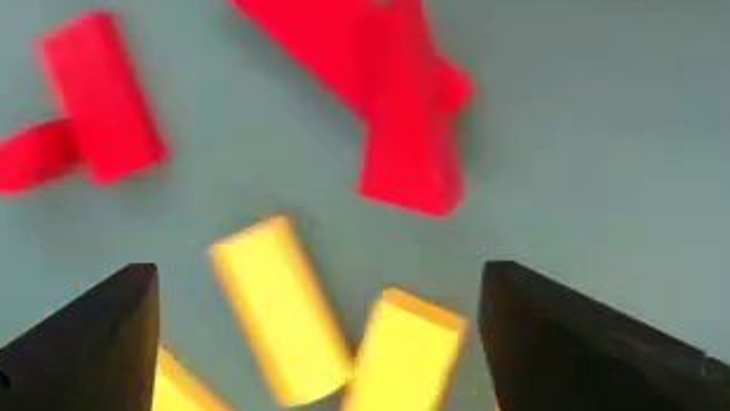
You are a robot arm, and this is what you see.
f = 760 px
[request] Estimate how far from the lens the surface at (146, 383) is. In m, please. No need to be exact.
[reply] 0.09 metres
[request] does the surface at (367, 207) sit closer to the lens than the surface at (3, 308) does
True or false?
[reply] true
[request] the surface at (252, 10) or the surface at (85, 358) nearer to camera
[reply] the surface at (85, 358)
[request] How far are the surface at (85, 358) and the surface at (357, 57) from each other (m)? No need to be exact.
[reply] 0.18 metres
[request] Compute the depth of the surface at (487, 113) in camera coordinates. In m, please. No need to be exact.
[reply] 0.24 metres
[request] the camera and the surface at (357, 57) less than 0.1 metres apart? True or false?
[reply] false
